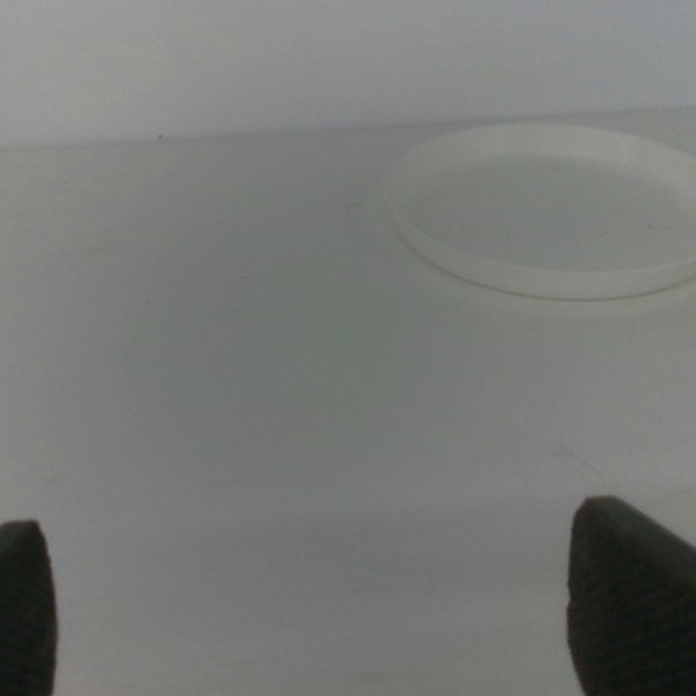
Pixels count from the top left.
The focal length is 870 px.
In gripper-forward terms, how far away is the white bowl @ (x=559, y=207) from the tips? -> 40.7 cm
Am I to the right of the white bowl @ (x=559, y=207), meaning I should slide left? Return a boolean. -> false
